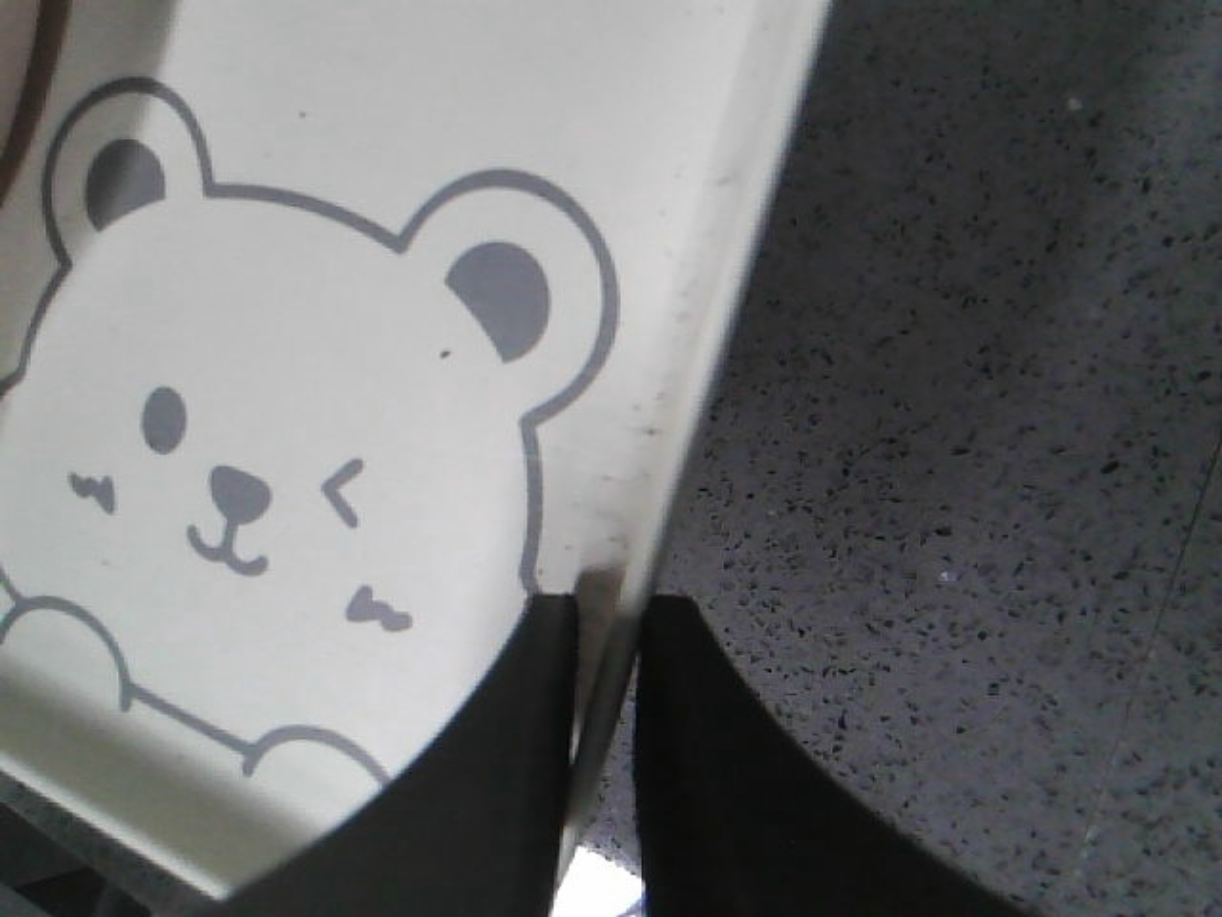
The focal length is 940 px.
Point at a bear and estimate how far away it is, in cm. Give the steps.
Location: (277, 402)
Edges: (202, 766), (340, 204)
Apparent size = √((340 − 202)² + (766 − 204)²) = 579 px
Real size ≈ 8.6 cm
Distance from the camera = focal length × real size ÷ apparent size = 940 × 8.6 ÷ 579 = 14.0 cm
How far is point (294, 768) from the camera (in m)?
0.137
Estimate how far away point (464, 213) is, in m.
0.127
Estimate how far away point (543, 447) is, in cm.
12.4
